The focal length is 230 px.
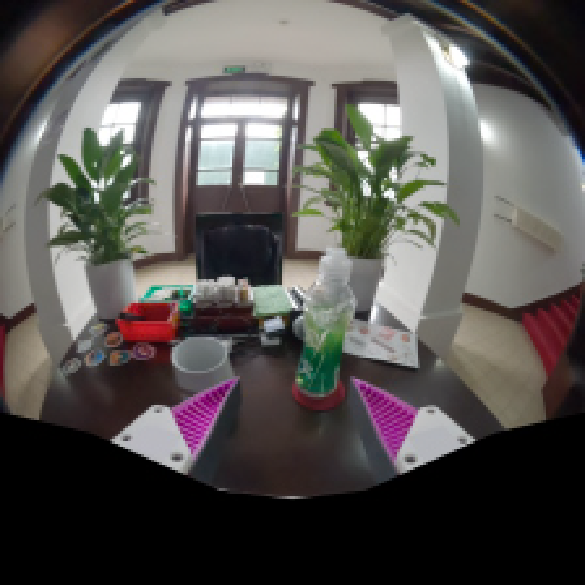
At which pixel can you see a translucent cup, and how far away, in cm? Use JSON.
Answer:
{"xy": [199, 364], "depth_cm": 33.1}

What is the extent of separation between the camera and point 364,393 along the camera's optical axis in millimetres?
120

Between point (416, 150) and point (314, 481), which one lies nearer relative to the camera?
point (314, 481)

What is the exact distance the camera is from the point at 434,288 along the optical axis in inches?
39.83

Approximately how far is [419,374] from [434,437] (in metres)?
0.386

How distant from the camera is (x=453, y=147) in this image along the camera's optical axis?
0.734 metres

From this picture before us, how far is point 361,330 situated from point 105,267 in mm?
653

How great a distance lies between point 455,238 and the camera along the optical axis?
927 millimetres

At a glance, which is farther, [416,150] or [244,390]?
[416,150]

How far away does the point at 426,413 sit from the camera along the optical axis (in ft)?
0.268

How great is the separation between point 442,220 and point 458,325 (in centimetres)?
68.4

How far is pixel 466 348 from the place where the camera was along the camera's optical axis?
1.318 m

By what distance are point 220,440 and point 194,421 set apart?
1.7 cm

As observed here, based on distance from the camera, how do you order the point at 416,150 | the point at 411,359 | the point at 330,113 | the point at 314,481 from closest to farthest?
the point at 314,481 → the point at 411,359 → the point at 416,150 → the point at 330,113

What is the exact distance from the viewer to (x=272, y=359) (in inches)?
16.81

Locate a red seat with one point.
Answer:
(554, 335)

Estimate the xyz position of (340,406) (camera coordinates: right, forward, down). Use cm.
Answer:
(7.5, 32.5, 18.3)

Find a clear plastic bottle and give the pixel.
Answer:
(325, 340)

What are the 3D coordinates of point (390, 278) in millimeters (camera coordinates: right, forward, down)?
(583, 1294, -79)

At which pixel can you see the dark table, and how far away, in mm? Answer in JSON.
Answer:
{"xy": [288, 450], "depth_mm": 248}

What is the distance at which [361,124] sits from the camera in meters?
0.461
